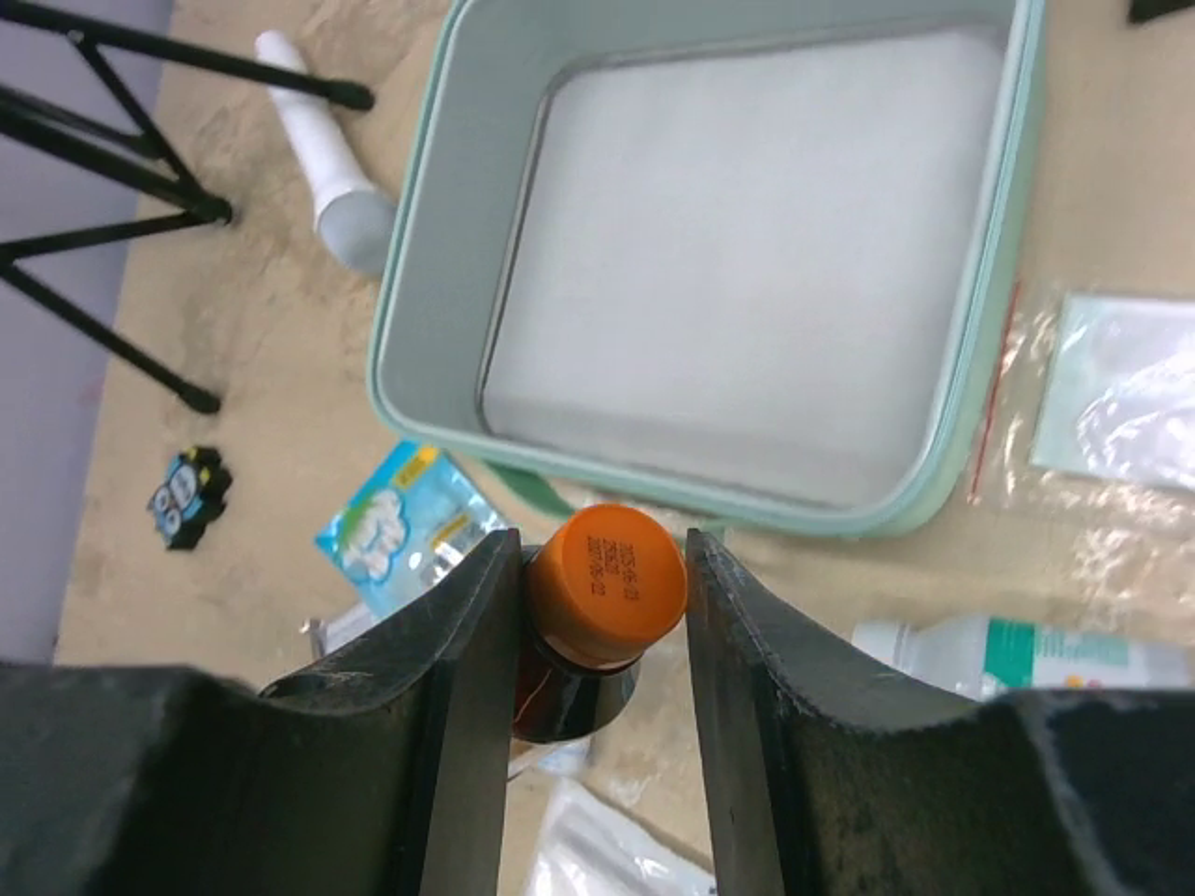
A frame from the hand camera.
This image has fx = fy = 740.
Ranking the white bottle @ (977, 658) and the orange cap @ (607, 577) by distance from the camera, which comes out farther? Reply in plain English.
In this photo, of the white bottle @ (977, 658) and the orange cap @ (607, 577), the more distant one is the white bottle.
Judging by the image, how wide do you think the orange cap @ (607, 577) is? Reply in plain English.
To fit around the orange cap @ (607, 577), the fingers should spread 0.030 meters.
